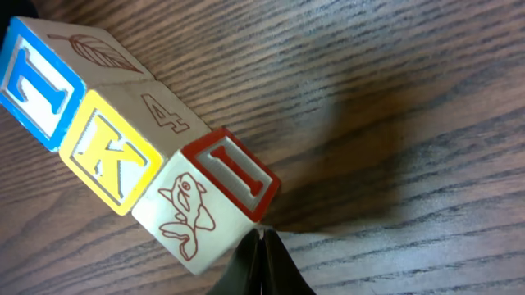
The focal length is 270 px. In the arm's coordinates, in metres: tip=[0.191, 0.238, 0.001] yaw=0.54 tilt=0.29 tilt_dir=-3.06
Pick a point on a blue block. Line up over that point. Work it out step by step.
Blue block: at (43, 88)
Where the gripper would land: (267, 225)
Error right in the picture ≈ -0.062 m
Error up in the picture ≈ 0.054 m
Picture right, in the arm's axes = (cos(yaw), sin(yaw)) = (cos(0.54), sin(0.54)) = (0.858, 0.514)
Picture up, in the arm's axes = (-sin(yaw), cos(yaw)) = (-0.514, 0.858)
Move = error right × picture right + error up × picture up = -0.062 × (0.858, 0.514) + 0.054 × (-0.514, 0.858) = (-0.081, 0.014) m
New position = tip + move = (0.191, 0.238) + (-0.081, 0.014) = (0.110, 0.252) m
Distance to move = √((-0.081)² + 0.014²) = 0.082 m
Already lined up (within 0.02 m)? 0.082 ≥ 0.02, so no
